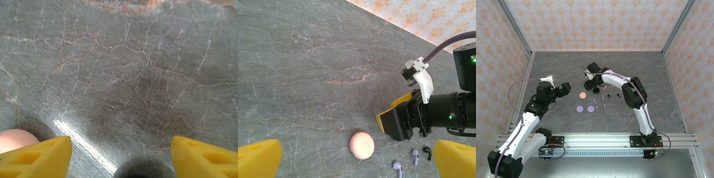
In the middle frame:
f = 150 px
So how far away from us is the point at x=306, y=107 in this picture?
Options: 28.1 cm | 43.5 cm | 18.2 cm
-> 28.1 cm
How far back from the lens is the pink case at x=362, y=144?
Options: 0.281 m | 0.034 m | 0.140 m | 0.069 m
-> 0.281 m
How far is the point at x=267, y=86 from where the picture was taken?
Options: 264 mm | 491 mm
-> 264 mm
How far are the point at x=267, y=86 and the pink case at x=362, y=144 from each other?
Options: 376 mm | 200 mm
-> 200 mm
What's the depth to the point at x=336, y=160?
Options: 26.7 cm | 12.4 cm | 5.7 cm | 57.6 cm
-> 26.7 cm
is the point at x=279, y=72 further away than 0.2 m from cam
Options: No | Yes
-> Yes
